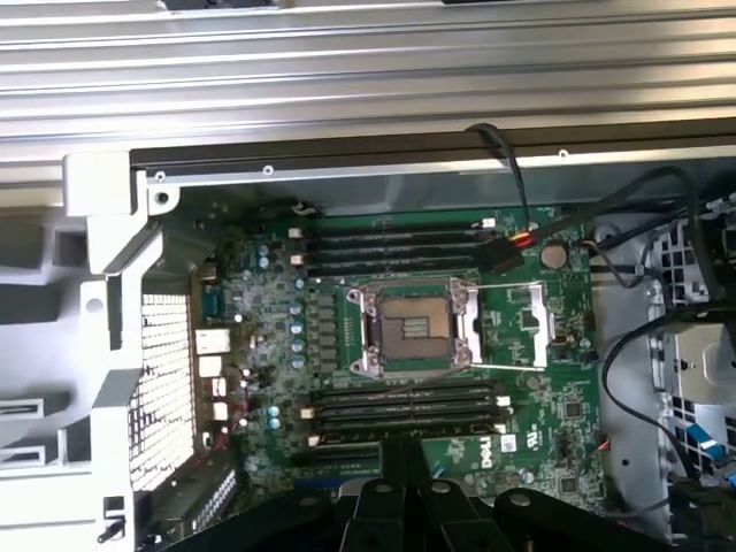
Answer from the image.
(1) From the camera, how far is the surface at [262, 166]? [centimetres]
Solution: I'd say 20.9 cm.
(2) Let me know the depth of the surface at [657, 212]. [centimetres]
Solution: Approximately 37.0 cm.
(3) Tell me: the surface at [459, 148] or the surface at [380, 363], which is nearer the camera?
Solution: Looks like the surface at [459, 148].
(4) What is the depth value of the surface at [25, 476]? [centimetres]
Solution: About 36.9 cm.
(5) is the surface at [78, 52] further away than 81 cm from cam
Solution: No.
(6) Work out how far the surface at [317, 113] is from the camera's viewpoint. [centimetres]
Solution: About 38.6 cm from the camera.
